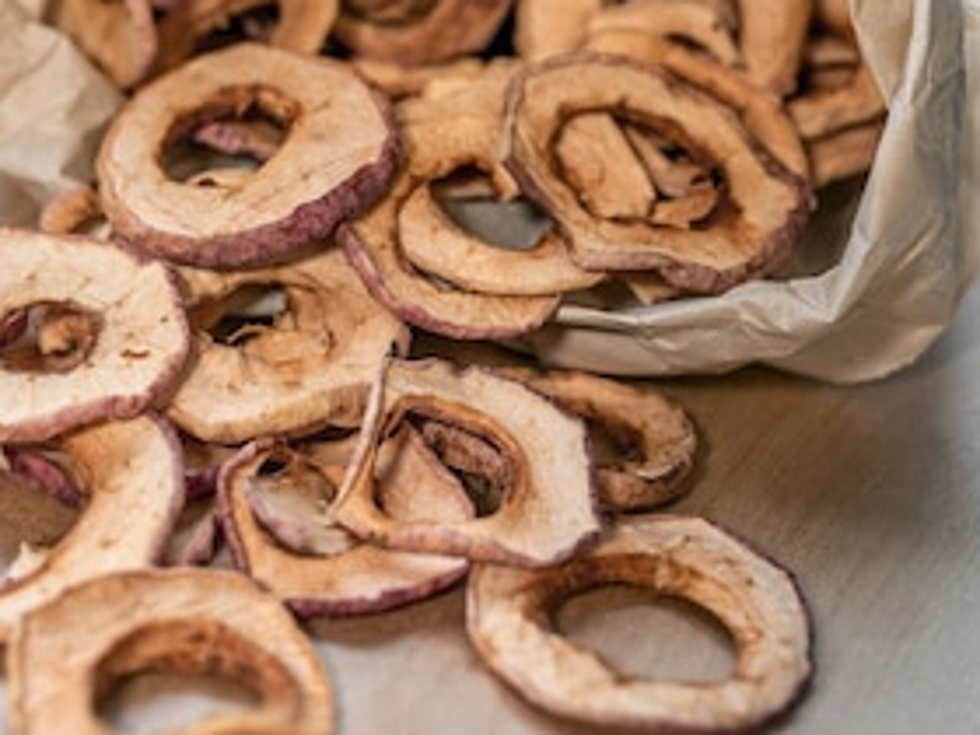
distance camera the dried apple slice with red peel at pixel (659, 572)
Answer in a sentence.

The dried apple slice with red peel at pixel (659, 572) has a depth from the camera of 25 inches.

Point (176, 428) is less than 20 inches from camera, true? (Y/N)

N

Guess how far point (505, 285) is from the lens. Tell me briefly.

In camera coordinates, point (505, 285) has a depth of 27 inches.

